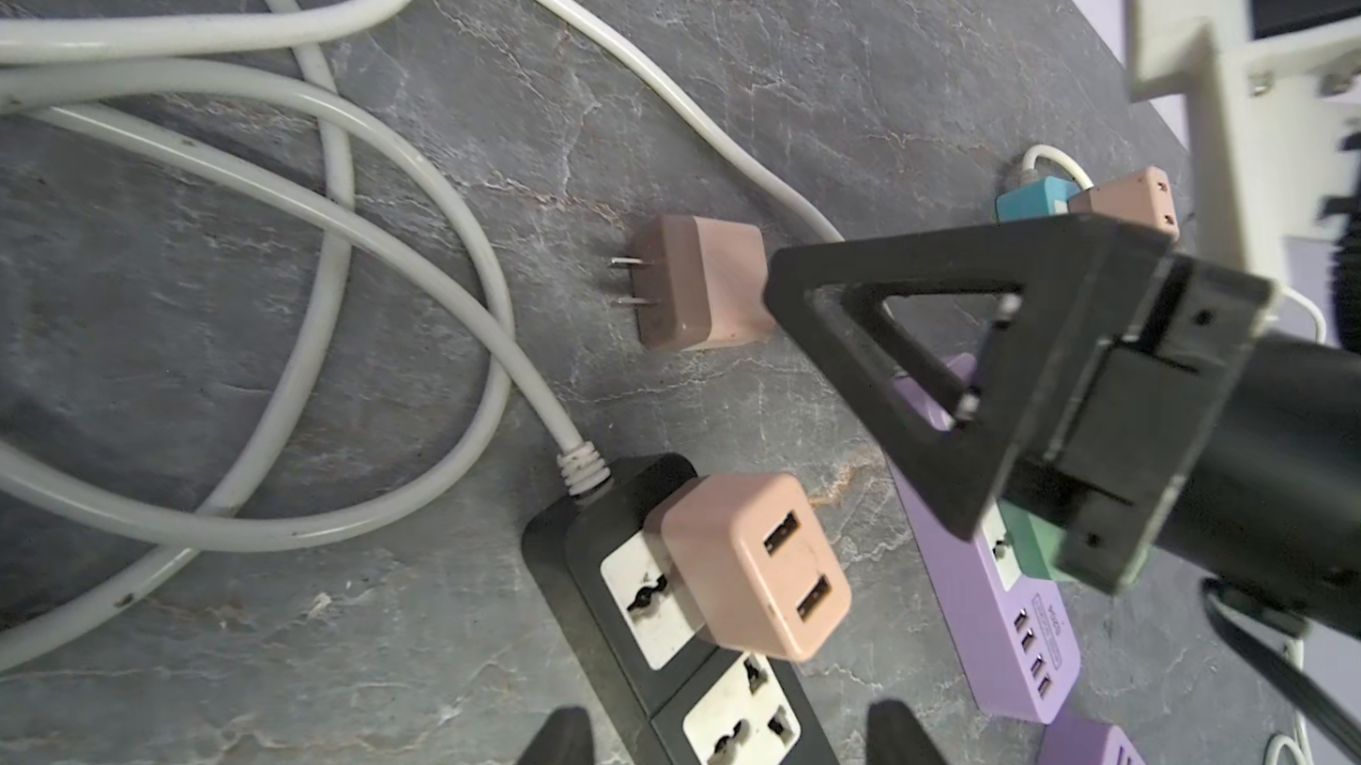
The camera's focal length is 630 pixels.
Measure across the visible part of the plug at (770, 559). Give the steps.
Physical span ≈ 3.9 cm
Endpoints: (697, 603), (822, 529)
Span in pixels = √((822 - 697)² + (603 - 529)²) = 145 px
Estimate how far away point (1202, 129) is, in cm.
14.9
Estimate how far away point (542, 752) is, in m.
0.081
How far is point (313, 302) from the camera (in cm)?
16.6
